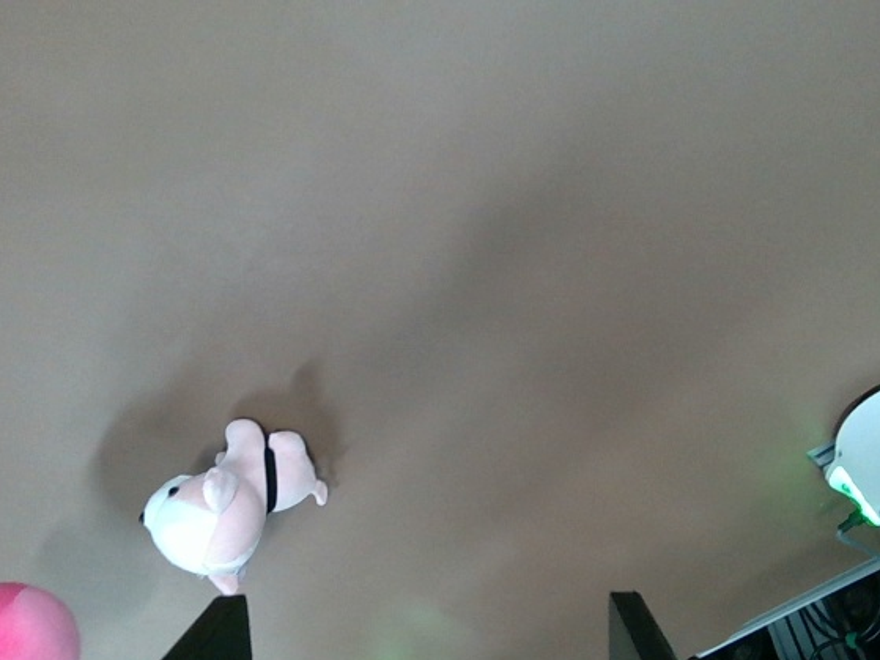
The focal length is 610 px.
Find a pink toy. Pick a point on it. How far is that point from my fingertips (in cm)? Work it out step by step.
Where the fingertips would meet: at (429, 602), depth ~ 16.4 cm
Pink toy: at (205, 519), depth ~ 59.4 cm
Ahead = object depth - fingertip depth = 59.4 - 16.4 = 43.0 cm
Right of the fingertips ~ -24.8 cm
Down from the fingertips ~ 7.6 cm
Total distance = sqrt(ahead**2 + right**2 + down**2) = sqrt(43.0**2 + (-24.8)**2 + 7.6**2) = 50.2 cm
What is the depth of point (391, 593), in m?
0.870
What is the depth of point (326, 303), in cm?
61.5
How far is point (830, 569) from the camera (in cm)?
76.6
